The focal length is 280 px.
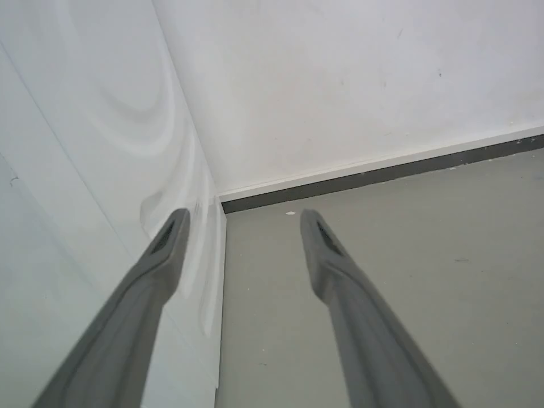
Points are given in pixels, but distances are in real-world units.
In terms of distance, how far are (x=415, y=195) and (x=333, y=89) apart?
0.332 metres

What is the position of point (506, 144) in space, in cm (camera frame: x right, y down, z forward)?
(60.1, -15.4, 76.4)

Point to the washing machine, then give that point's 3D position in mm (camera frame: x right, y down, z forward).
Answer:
(19,186), at (-151, -10, 148)

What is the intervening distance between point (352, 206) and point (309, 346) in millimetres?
381

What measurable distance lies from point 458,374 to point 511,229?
342 millimetres

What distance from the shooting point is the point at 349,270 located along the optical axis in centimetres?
8.5

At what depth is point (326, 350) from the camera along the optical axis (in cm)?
45.7

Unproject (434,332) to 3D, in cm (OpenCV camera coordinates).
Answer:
(25.2, 20.1, 45.6)

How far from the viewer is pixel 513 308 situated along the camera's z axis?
1.532 ft

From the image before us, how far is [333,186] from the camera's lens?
0.781m

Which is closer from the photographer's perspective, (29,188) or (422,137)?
(29,188)

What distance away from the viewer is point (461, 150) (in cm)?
75.8

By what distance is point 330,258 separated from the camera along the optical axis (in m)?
0.090

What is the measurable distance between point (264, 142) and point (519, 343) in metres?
0.582

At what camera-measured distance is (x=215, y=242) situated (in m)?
0.597

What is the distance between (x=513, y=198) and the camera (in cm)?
66.2

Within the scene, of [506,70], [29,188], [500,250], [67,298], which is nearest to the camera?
[29,188]

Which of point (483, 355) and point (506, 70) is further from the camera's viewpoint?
point (506, 70)
